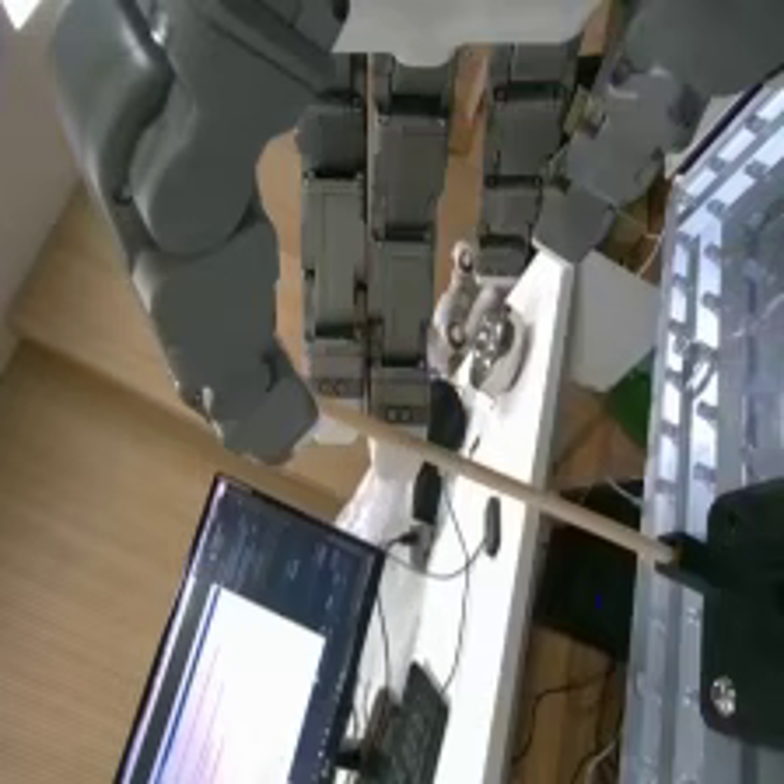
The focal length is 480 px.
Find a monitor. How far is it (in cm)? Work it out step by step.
Pixel: (253, 673)
Endpoints: (169, 629), (352, 690)
Apparent size = sqrt((352 - 169)^2 + (690 - 629)^2) = 193 px
Real size: about 32.0 cm
Distance = focal length * real size / apparent size = 480 * 32.0 / 193 = 79.6 cm
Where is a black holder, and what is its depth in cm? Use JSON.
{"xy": [740, 568], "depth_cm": 16.3}
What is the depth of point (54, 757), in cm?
209.8
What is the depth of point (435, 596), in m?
0.760
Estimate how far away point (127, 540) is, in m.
2.290
